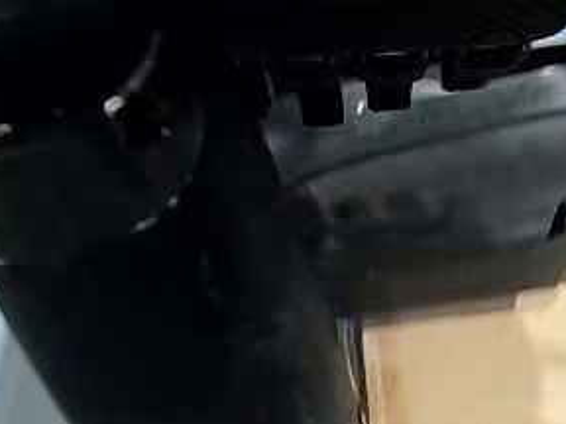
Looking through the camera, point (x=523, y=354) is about 218 millimeters away.
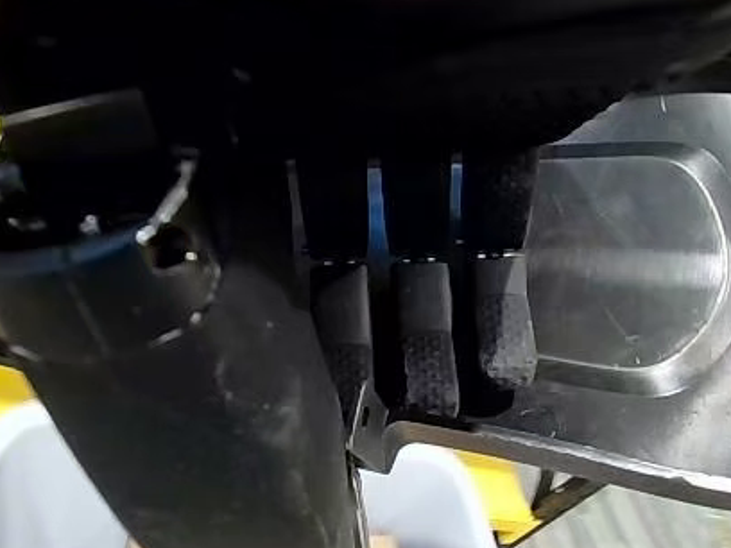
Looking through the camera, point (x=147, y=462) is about 59 millimeters away.
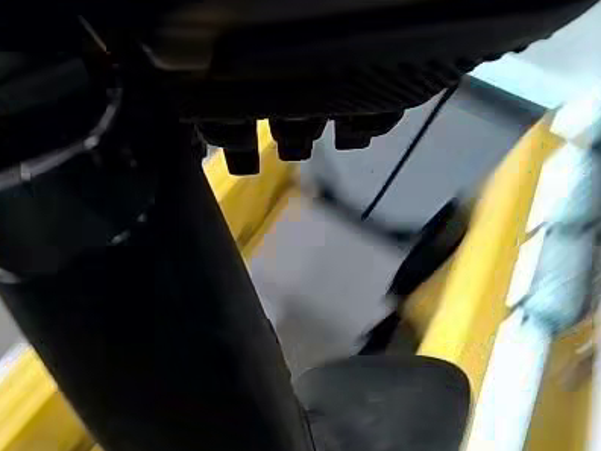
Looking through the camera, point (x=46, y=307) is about 55 millimeters away.
